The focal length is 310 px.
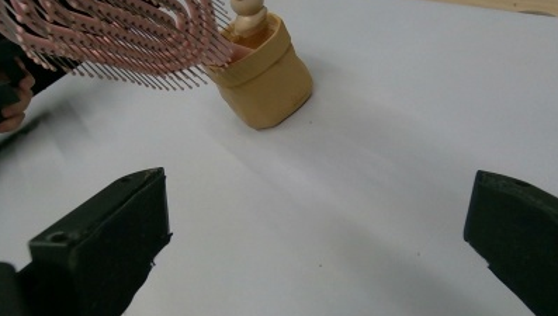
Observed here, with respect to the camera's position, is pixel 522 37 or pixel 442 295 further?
pixel 522 37

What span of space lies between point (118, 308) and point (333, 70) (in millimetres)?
283

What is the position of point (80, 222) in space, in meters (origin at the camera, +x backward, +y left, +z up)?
(-0.063, 0.040, -0.013)

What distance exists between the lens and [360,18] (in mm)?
345

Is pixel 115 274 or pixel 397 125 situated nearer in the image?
pixel 115 274

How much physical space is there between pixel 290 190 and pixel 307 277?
0.068 metres

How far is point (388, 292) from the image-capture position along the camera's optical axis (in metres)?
0.177

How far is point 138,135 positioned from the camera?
35.6 centimetres

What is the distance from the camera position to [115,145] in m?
0.360

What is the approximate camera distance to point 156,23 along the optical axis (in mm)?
178

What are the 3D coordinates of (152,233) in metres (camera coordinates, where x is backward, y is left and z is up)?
(-0.081, 0.033, -0.020)

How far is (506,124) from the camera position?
0.212m

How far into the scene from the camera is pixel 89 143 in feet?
1.254

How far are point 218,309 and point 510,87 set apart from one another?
0.268 m

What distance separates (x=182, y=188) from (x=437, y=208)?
21.1cm

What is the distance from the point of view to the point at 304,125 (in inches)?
10.90

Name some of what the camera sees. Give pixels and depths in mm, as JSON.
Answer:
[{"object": "tan pouch", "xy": [264, 76], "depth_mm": 247}]

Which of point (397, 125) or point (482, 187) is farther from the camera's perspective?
point (397, 125)
